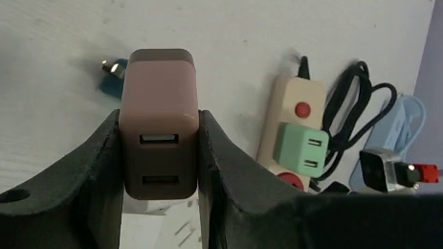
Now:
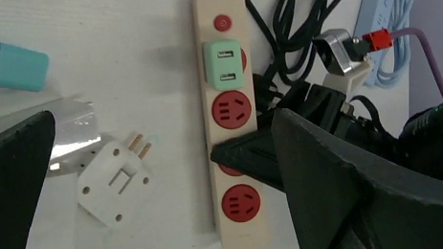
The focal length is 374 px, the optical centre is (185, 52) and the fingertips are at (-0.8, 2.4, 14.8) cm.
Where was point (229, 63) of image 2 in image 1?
[315, 151]
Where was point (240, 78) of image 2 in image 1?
[320, 168]
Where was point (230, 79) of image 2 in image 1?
[311, 166]
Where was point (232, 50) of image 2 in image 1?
[321, 140]
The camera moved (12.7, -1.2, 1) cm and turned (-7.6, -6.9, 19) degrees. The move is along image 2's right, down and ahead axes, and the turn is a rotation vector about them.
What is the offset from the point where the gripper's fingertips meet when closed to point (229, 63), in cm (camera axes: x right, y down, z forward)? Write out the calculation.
Same point in image 1: (315, 151)
Lens distortion: small
With the camera's turn undone = (315, 151) rotated by (7.6, 6.9, -19) degrees = (383, 48)
Disparity in x = 383 - 229 = 154 px
Pixels from centre = 383 - 185 = 198 px
Depth = (focal length × move right - pixels from centre × move ahead) / disparity = (374 × 12.7 - 198 × 1) / 154 = (4749.8 - 198) / 154 = 4551.8 / 154 = 29.6 cm
Right of the camera = (x - centre x) × depth / focal length = (229 - 185) × 29.6 / 374 = 3.5 cm
Down from the camera = (y - centre y) × depth / focal length = (63 - 52) × 29.6 / 374 = 0.9 cm
From the fingertips = (right, down, depth) - fingertips = (3.5, 0.9, 29.6) - (-0.8, 2.4, 14.8) = (4.3, -1.5, 14.8) cm
Is that point where the fingertips would close? no
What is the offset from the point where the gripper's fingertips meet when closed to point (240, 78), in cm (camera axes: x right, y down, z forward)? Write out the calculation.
Same point in image 1: (320, 168)
Lens distortion: small
With the camera's turn undone = (320, 168) rotated by (7.6, 6.9, -19) degrees = (393, 63)
Disparity in x = 393 - 240 = 153 px
Pixels from centre = 393 - 185 = 208 px
Depth = (focal length × move right - pixels from centre × move ahead) / disparity = (374 × 12.7 - 208 × 1) / 153 = (4749.8 - 208) / 153 = 4541.8 / 153 = 29.7 cm
Right of the camera = (x - centre x) × depth / focal length = (240 - 185) × 29.7 / 374 = 4.4 cm
Down from the camera = (y - centre y) × depth / focal length = (78 - 52) × 29.7 / 374 = 2.1 cm
From the fingertips = (right, down, depth) - fingertips = (4.4, 2.1, 29.7) - (-0.8, 2.4, 14.8) = (5.2, -0.3, 14.9) cm
Is that point where the fingertips would close? no
